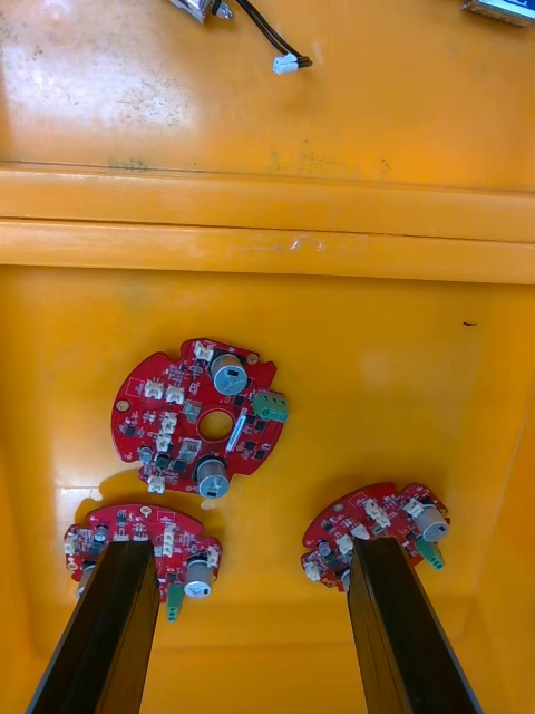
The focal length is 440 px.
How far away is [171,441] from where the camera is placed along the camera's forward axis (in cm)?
23.3

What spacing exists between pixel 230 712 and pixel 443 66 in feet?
1.270

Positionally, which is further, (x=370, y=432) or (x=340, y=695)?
(x=340, y=695)

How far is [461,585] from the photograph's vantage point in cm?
29.9

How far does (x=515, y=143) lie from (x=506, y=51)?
39 mm

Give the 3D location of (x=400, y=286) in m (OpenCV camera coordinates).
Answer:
(0.074, -0.031, 0.225)

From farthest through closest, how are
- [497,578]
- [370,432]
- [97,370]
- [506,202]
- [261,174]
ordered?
[497,578], [370,432], [97,370], [261,174], [506,202]

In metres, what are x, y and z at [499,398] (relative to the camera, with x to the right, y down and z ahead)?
(0.141, 0.030, 0.252)

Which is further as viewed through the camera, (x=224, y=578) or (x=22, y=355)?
(x=224, y=578)

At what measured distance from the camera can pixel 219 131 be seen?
0.197 m

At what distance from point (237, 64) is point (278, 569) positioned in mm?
285

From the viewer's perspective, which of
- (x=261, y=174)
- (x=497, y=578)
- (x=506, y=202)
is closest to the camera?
(x=506, y=202)

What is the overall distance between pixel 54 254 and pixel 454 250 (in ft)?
0.460

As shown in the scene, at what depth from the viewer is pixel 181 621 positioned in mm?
293

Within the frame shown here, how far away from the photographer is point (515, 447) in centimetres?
26.4

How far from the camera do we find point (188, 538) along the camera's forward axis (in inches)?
10.02

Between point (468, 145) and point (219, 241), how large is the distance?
140 mm

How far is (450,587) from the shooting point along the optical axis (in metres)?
0.299

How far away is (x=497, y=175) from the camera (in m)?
0.212

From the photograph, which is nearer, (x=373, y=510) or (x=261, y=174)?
(x=261, y=174)

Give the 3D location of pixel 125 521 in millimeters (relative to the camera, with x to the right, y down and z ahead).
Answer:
(-74, 99, 245)

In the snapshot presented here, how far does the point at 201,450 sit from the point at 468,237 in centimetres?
16.6

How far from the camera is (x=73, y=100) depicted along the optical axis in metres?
0.189
